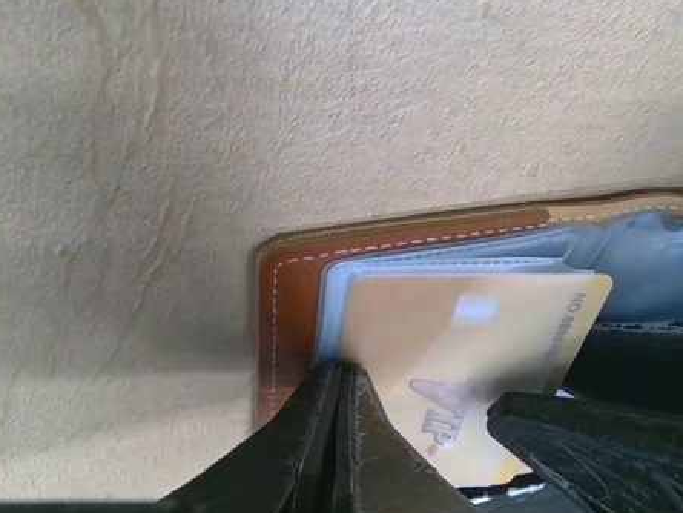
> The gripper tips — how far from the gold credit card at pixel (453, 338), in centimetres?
2.7
